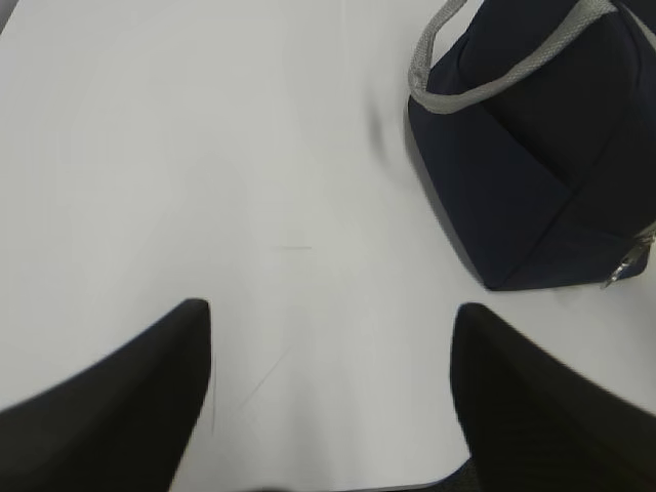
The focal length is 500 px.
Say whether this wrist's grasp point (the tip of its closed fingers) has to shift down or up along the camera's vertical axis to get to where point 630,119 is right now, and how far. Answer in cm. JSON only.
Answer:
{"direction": "up", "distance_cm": 9.3}

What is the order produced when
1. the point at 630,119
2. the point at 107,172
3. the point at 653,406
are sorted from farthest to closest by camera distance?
the point at 107,172, the point at 653,406, the point at 630,119

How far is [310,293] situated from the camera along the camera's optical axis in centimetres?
39.6

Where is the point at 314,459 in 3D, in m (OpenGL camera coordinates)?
(-0.009, -0.147, -0.324)

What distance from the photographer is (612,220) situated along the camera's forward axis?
0.321 m

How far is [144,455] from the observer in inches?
3.19

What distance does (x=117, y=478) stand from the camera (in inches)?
2.76

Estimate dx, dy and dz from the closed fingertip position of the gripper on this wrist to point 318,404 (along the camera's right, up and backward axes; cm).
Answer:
(-0.9, -8.8, -22.5)

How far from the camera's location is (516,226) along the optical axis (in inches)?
14.60

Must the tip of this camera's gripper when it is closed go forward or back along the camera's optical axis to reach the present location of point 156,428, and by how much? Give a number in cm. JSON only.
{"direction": "back", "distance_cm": 3.3}

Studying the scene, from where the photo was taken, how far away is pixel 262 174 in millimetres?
469

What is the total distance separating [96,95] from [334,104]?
0.783ft

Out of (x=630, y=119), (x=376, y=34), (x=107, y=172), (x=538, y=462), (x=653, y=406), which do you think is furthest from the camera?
(x=376, y=34)

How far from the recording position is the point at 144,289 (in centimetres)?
39.0

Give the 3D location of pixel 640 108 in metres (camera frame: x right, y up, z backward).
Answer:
(0.170, 0.066, -0.277)

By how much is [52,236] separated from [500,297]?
36.3 cm

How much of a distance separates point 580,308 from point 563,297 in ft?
0.047

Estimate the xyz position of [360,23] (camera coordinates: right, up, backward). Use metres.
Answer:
(0.040, 0.255, -0.627)

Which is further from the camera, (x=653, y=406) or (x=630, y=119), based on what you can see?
(x=653, y=406)

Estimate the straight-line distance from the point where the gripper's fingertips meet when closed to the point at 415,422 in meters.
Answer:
0.248

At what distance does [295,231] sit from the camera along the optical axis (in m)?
0.432

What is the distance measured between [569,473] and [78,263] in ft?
1.315

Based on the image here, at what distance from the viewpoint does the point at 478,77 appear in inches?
14.60

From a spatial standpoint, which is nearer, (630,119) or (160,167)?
(630,119)

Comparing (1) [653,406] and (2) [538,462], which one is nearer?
(2) [538,462]

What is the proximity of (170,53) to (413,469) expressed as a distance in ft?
1.558

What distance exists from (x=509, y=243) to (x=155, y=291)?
272 millimetres
